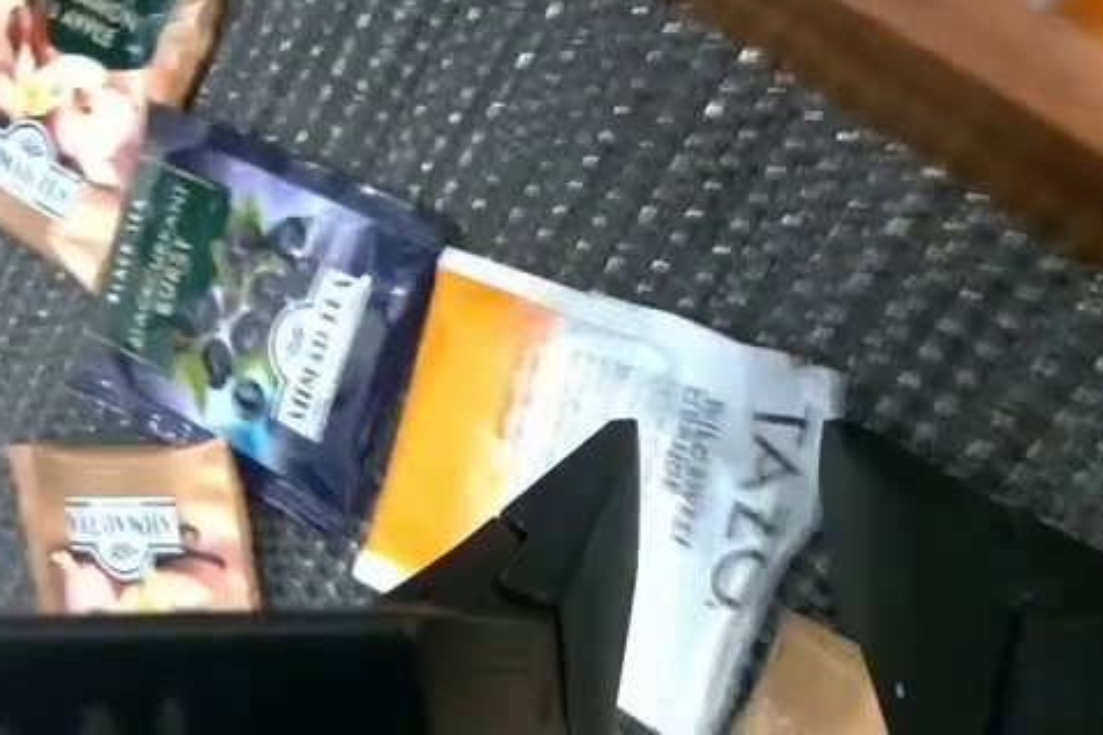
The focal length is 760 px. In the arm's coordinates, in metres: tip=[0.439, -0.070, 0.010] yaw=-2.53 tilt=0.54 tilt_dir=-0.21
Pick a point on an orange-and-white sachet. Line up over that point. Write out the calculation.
Orange-and-white sachet: pixel (523, 405)
Going straight down, the gripper lands at: (762, 438)
Gap right in the picture: about -0.042 m
Gap up in the picture: about 0.004 m
Picture right, in the arm's axes = (cos(yaw), sin(yaw)) = (cos(-2.53), sin(-2.53)) = (-0.819, -0.574)
Picture up, in the arm's axes = (-sin(yaw), cos(yaw)) = (0.574, -0.819)
Move = gap right * picture right + gap up * picture up = -0.042 * (-0.819, -0.574) + 0.004 * (0.574, -0.819) = (0.037, 0.021) m
Target = tip + move = (0.439, -0.070) + (0.037, 0.021) = (0.476, -0.049) m
Length of the move = sqrt(0.037^2 + 0.021^2) = 0.043 m
Lined up before the move (within 0.02 m)? 0.043 >= 0.02, so no
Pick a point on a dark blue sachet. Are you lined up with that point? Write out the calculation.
Dark blue sachet: pixel (264, 343)
Going straight down, the gripper lands at: (762, 438)
Gap right in the picture: about -0.102 m
Gap up in the picture: about 0.014 m
Picture right, in the arm's axes = (cos(yaw), sin(yaw)) = (cos(-2.53), sin(-2.53)) = (-0.819, -0.574)
Picture up, in the arm's axes = (-sin(yaw), cos(yaw)) = (0.574, -0.819)
Move = gap right * picture right + gap up * picture up = -0.102 * (-0.819, -0.574) + 0.014 * (0.574, -0.819) = (0.092, 0.047) m
Target = tip + move = (0.439, -0.070) + (0.092, 0.047) = (0.531, -0.023) m
Length of the move = sqrt(0.092^2 + 0.047^2) = 0.103 m
Lined up (within 0.02 m)? 0.103 >= 0.02, so no
